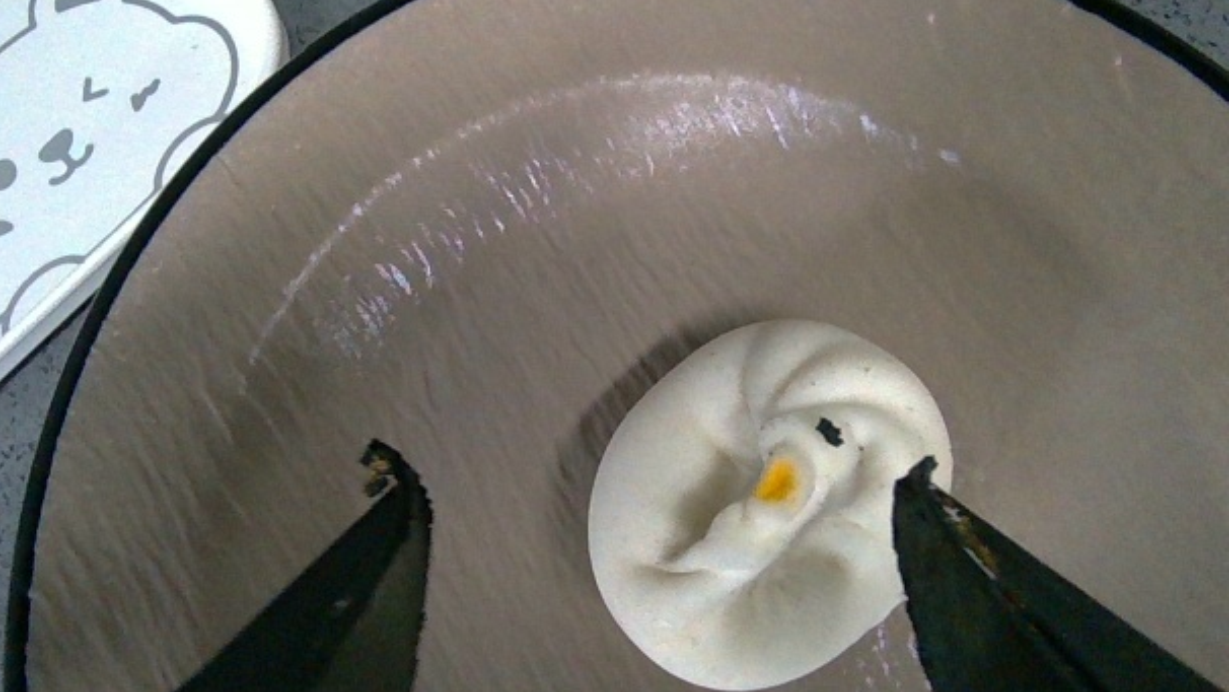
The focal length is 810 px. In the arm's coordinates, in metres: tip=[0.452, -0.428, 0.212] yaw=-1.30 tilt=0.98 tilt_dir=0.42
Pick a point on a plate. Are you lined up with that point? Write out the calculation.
Plate: at (627, 139)
Spot straight below the gripper: (670, 542)
Offset right in the image ≈ -0.006 m
Offset up in the image ≈ 0.082 m
Image right, in the arm's axes = (cos(yaw), sin(yaw)) = (cos(-1.30), sin(-1.30)) = (0.267, -0.964)
Image up, in the arm's axes = (-sin(yaw), cos(yaw)) = (0.964, 0.267)
Move = offset right × image right + offset up × image up = -0.006 × (0.267, -0.964) + 0.082 × (0.964, 0.267) = (0.077, 0.028) m
Goal = tip + move = (0.452, -0.428) + (0.077, 0.028) = (0.529, -0.400) m
Distance to move = √(0.077² + 0.028²) = 0.082 m
Lined up (within 0.02 m)? 0.082 ≥ 0.02, so no
